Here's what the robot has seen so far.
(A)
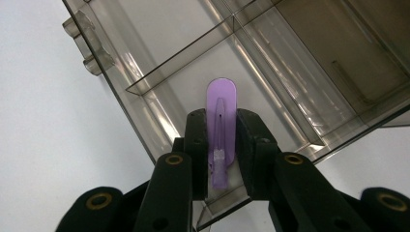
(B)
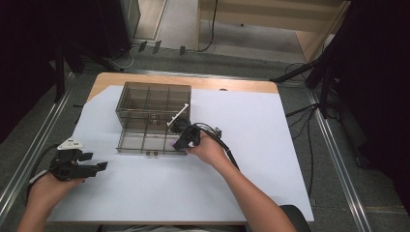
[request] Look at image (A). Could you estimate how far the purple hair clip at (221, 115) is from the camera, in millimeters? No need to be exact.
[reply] approx. 92 mm
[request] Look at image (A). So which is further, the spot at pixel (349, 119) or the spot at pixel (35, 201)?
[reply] the spot at pixel (35, 201)
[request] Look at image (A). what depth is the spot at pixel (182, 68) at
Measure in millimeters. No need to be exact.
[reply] approx. 119 mm
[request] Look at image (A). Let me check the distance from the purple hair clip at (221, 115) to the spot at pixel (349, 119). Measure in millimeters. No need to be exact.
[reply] approx. 67 mm
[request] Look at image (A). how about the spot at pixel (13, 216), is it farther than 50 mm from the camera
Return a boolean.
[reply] true
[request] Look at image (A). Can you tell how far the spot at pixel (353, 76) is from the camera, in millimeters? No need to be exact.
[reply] approx. 106 mm
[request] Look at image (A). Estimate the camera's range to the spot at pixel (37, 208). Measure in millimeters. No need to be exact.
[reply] approx. 125 mm
